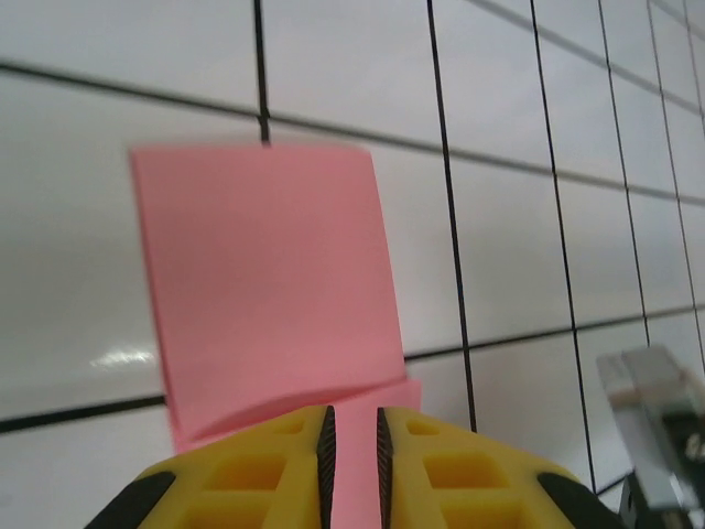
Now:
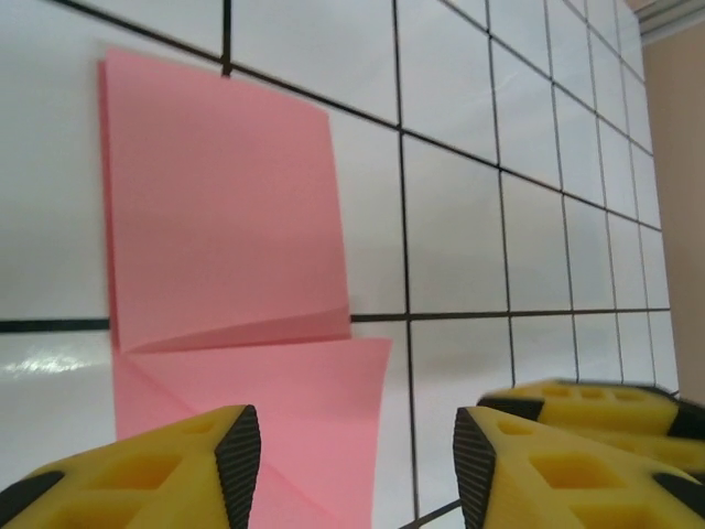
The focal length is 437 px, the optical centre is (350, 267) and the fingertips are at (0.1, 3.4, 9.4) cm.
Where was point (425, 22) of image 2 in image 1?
[464, 32]
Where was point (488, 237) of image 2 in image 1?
[547, 251]
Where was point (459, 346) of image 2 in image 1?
[522, 372]
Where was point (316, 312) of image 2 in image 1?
[370, 359]
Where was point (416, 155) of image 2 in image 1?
[464, 177]
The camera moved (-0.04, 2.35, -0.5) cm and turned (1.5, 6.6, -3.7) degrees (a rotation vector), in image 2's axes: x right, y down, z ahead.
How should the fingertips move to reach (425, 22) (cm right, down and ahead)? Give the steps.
In image 1: (464, 32)
Lens distortion: small
Corrected for the turn = (464, 32) rotated by (-1.5, -6.6, 3.7) degrees = (424, 58)
Disparity in y = 58 - 22 = 36 px
Pixels from centre = 58 - 267 = -209 px
Depth = (focal length * move down - pixels from centre * move ahead) / disparity = (437 * 2.35 - (-209) * (-0.5)) / 36 = (1026.95 - 104.5) / 36 = 922.45 / 36 = 25.6 cm
Right of the camera = (x - centre x) * depth / focal length = (425 - 350) * 25.6 / 437 = 4.4 cm
Down from the camera = (y - centre y) * depth / focal length = (22 - 267) * 25.6 / 437 = -14.4 cm
From the fingertips = (right, down, depth) - fingertips = (4.4, -14.4, 25.6) - (0.1, 3.4, 9.4) = (4.3, -17.8, 16.2) cm
Between the fingers? no
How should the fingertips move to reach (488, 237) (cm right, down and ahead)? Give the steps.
In image 1: (547, 251)
Lens distortion: small
Corrected for the turn = (547, 251) rotated by (-1.5, -6.6, 3.7) degrees = (489, 274)
Disparity in y = 274 - 237 = 37 px
Pixels from centre = 274 - 267 = 7 px
Depth = (focal length * move down - pixels from centre * move ahead) / disparity = (437 * 2.35 - 7 * (-0.5)) / 37 = (1026.95 - (-3.5)) / 37 = 1030.45 / 37 = 27.9 cm
Right of the camera = (x - centre x) * depth / focal length = (488 - 350) * 27.9 / 437 = 8.8 cm
Down from the camera = (y - centre y) * depth / focal length = (237 - 267) * 27.9 / 437 = -1.9 cm
From the fingertips = (right, down, depth) - fingertips = (8.8, -1.9, 27.9) - (0.1, 3.4, 9.4) = (8.7, -5.3, 18.5) cm
Between the fingers? no
